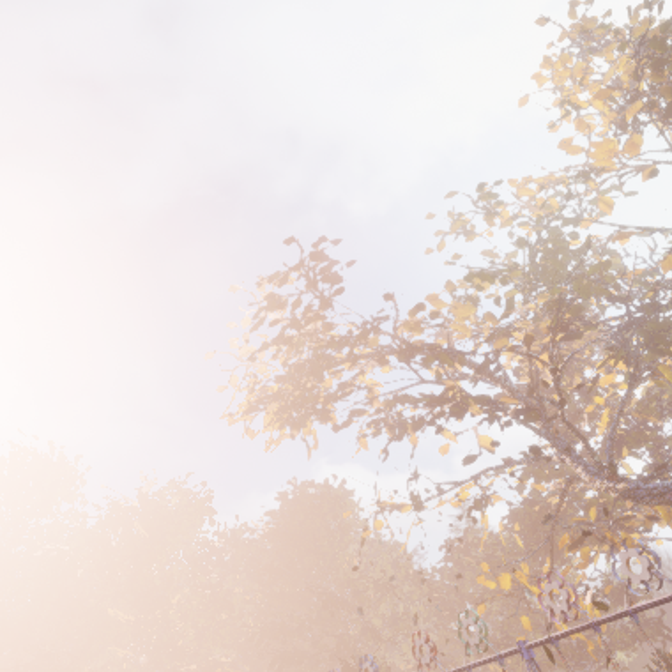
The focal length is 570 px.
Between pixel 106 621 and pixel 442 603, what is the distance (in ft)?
122

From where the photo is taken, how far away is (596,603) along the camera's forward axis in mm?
14518

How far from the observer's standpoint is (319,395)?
114ft

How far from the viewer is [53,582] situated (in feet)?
214

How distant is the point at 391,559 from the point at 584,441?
1951 inches

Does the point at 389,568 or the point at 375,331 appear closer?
the point at 375,331

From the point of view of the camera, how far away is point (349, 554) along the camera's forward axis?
66.3 metres

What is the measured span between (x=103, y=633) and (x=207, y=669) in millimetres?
22006

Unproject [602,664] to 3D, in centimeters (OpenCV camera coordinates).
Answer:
(2358, 2912, 6022)

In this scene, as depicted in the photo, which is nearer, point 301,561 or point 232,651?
point 301,561

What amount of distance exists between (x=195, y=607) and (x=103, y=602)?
516 inches

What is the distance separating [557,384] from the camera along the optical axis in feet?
83.9

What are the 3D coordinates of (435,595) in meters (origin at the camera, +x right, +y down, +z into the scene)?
(10.43, 28.13, 70.17)

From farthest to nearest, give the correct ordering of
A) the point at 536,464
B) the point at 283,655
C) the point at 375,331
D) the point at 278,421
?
the point at 283,655, the point at 536,464, the point at 278,421, the point at 375,331

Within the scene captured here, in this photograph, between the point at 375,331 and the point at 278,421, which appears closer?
the point at 375,331

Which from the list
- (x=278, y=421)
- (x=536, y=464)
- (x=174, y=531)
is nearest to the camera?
(x=278, y=421)

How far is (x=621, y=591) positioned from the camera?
53855 millimetres

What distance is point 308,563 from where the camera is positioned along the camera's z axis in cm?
6427

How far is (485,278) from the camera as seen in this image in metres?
23.5

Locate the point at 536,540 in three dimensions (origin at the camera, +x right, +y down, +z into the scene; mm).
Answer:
(17642, 17851, 57500)

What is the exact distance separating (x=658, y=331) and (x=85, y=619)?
2530 inches

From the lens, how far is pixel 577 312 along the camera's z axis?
23.8m

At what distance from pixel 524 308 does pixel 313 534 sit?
151 feet
